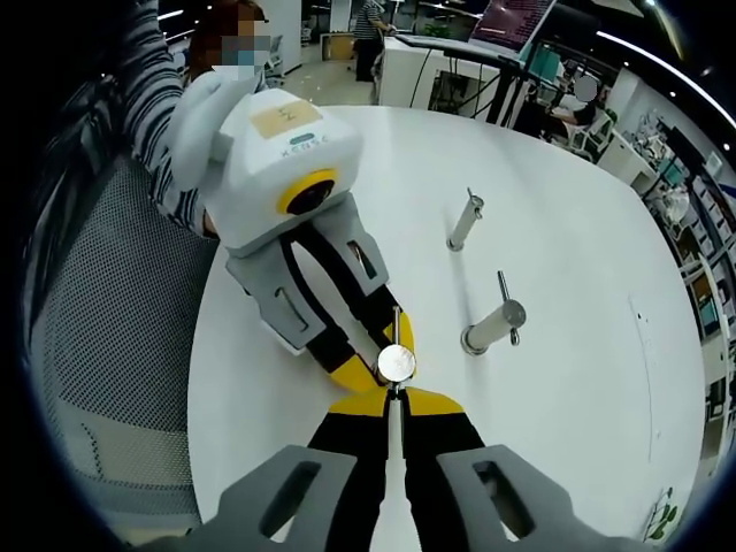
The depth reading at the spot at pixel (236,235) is 0.087 m.
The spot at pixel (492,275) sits 0.227 m from the camera.
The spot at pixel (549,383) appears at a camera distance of 0.176 m.
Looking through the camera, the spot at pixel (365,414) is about 0.081 m away.
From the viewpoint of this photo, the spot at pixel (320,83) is 2.498 m away.
